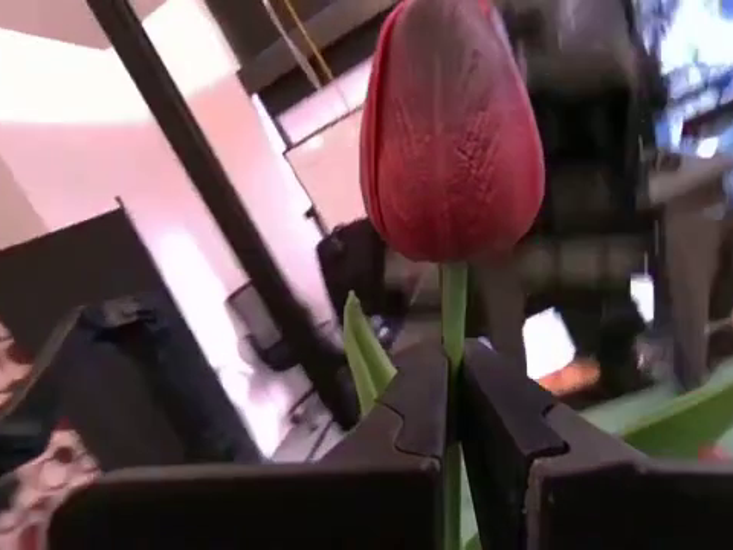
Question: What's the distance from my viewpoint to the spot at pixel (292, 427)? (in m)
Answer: 3.57

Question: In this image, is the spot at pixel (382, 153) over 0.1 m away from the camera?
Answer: no

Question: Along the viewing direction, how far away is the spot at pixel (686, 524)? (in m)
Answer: 0.03

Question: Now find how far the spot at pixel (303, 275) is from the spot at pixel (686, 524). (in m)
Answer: 3.74

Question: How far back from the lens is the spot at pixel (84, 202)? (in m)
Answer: 2.95

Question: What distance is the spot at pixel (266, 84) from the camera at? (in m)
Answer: 3.70

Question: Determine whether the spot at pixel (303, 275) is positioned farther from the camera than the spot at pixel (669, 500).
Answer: yes

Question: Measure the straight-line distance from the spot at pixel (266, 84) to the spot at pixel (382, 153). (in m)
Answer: 3.93

